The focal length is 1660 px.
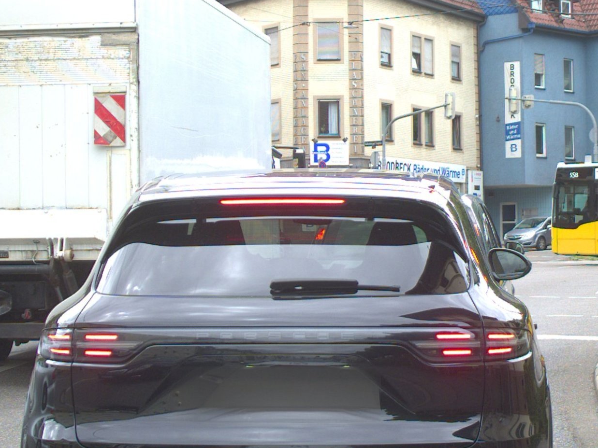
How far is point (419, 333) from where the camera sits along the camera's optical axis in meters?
5.54

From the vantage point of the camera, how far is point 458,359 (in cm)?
561

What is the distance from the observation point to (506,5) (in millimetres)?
78508

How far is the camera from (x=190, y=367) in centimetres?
571

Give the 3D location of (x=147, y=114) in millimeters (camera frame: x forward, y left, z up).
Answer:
(13151, 1197, 862)

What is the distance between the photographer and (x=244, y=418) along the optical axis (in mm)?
5523

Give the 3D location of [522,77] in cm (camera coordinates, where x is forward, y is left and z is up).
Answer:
(7801, -1055, 686)

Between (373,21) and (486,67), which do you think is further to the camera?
(486,67)

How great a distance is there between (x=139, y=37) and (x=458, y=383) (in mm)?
8055

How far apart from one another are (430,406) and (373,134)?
63.7 m

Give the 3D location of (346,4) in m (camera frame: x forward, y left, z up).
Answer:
(69.15, -2.01, 9.11)

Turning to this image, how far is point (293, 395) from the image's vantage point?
549 centimetres

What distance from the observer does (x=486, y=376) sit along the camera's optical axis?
5571 mm

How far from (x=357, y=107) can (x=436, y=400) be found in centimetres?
6370

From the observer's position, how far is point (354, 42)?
69.1 metres

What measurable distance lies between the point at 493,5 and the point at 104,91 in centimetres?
6711

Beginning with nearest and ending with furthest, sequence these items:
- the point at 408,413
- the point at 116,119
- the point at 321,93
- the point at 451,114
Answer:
the point at 408,413 < the point at 116,119 < the point at 321,93 < the point at 451,114

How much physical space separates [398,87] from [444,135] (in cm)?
487

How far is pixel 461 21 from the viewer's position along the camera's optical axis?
2996 inches

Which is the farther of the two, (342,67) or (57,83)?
(342,67)

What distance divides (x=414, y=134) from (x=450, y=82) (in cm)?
442

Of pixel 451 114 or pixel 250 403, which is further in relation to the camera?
pixel 451 114

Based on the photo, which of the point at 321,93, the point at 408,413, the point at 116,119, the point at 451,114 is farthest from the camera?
the point at 451,114
